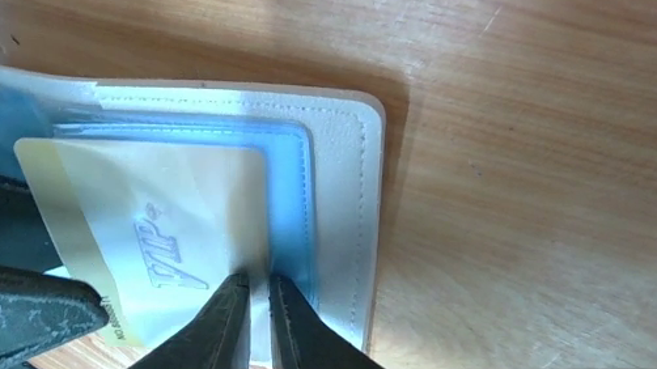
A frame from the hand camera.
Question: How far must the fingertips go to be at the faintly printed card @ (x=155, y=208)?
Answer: 31mm

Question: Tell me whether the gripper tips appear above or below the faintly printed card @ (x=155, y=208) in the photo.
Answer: below

